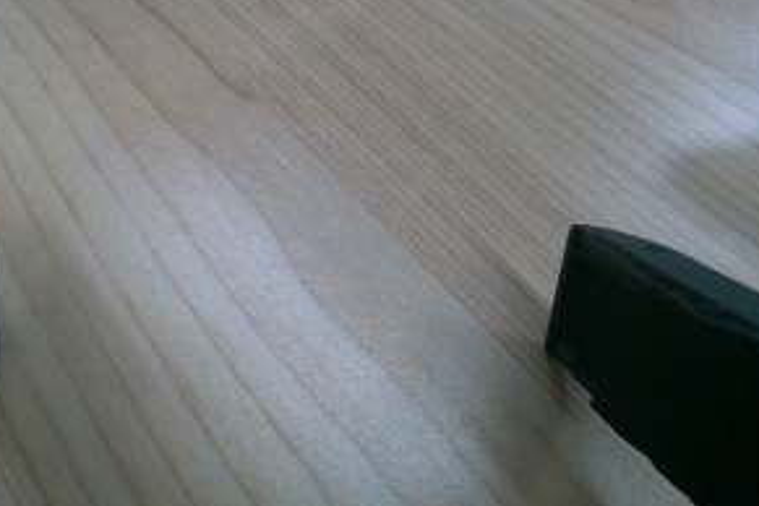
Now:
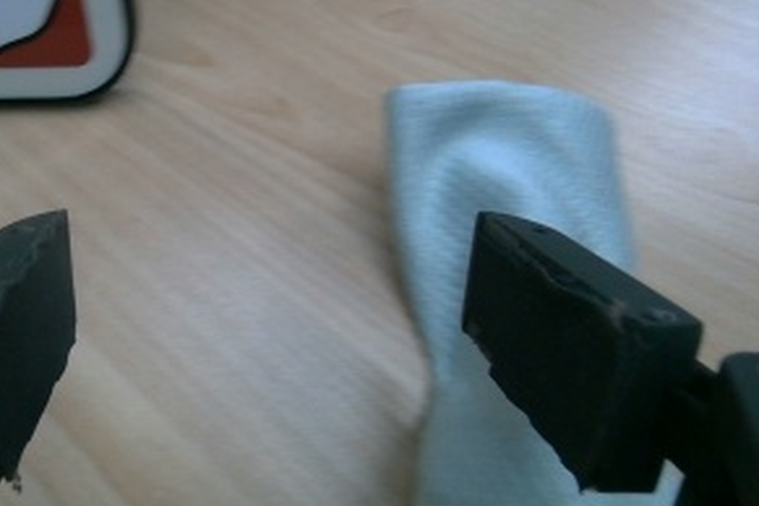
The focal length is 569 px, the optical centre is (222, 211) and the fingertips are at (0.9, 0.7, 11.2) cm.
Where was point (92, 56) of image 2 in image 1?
out of view
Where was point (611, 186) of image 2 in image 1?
out of view
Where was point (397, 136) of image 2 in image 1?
out of view
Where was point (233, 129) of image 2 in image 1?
[586, 11]
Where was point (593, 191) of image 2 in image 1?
out of view
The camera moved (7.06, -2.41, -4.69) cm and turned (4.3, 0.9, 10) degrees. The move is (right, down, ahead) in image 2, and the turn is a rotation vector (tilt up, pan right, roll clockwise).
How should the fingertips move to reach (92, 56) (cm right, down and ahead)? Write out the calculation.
In image 1: out of view, so can't triangulate
Depth by eye ≈ 17.7 cm
Right of the camera = (x - centre x) · depth / focal length = (92 - 222) · 17.7 / 569 = -4.0 cm
Down from the camera = (y - centre y) · depth / focal length = (56 - 211) · 17.7 / 569 = -4.8 cm
Offset = (right, down, depth) - fingertips = (-4.0, -4.8, 17.7) - (0.9, 0.7, 11.2) = (-4.9, -5.5, 6.5) cm
Between the fingers? no
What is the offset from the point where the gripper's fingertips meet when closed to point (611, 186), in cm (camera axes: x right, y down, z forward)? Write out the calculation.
In image 1: out of view, so can't triangulate
Depth by eye ≈ 13.6 cm
Right of the camera = (x - centre x) · depth / focal length = (611 - 222) · 13.6 / 569 = 9.3 cm
Down from the camera = (y - centre y) · depth / focal length = (186 - 211) · 13.6 / 569 = -0.6 cm
Offset = (right, down, depth) - fingertips = (9.3, -0.6, 13.6) - (0.9, 0.7, 11.2) = (8.4, -1.3, 2.4) cm
Between the fingers? no
